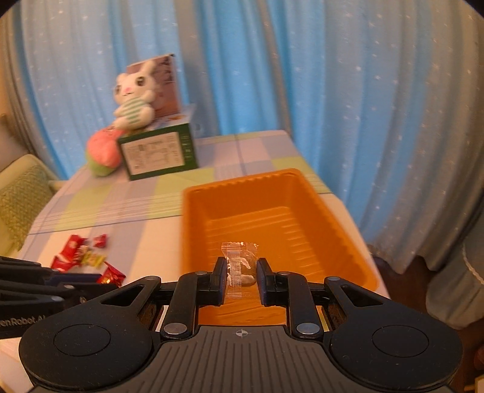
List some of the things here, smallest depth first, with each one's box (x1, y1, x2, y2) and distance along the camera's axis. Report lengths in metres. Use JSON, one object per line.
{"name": "red wrapped candy", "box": [93, 234, 107, 248], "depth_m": 0.375}
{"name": "orange plastic tray", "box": [182, 169, 377, 326], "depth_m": 0.411}
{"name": "white bunny plush toy", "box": [113, 60, 157, 131], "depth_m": 0.471}
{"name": "green cardboard box", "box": [117, 105, 198, 180], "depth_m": 0.525}
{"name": "pink green plush toy", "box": [86, 125, 124, 177], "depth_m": 0.554}
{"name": "brown cardboard box", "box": [126, 54, 182, 118], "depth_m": 0.578}

